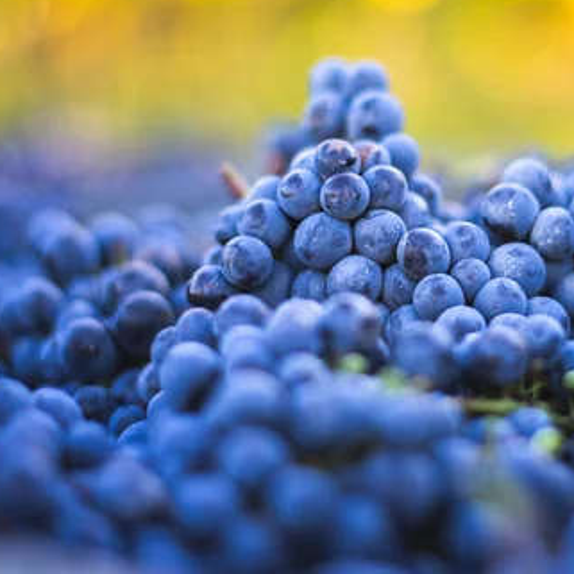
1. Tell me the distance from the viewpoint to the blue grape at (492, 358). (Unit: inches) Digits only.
9.4
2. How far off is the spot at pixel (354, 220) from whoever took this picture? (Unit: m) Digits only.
0.273
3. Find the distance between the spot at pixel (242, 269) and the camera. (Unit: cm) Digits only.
26.7
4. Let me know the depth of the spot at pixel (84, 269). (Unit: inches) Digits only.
13.1
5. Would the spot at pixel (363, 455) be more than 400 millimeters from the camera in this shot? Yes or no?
no
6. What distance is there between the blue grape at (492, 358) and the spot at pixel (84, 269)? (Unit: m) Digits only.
0.138
